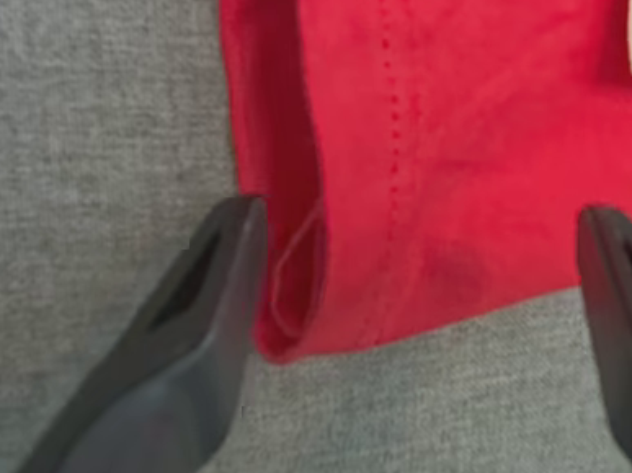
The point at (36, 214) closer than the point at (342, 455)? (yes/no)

Yes

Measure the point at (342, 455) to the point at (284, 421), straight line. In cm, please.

1.2

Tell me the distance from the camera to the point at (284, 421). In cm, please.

12.3

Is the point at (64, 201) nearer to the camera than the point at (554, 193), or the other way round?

point at (64, 201)

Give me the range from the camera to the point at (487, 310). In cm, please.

13.2

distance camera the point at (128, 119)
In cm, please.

10.8

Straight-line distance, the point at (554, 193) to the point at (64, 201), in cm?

7.8

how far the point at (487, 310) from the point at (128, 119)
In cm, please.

6.5

